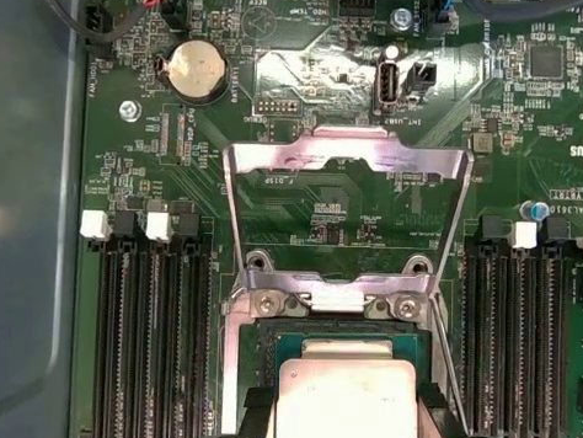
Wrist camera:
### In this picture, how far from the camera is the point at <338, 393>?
About 14.7 cm

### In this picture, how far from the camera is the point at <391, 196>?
About 16.8 cm

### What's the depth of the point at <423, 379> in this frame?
About 15.8 cm

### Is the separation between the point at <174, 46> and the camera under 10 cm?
No

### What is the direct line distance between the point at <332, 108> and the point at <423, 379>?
About 9.6 cm

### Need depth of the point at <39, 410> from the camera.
About 15.8 cm

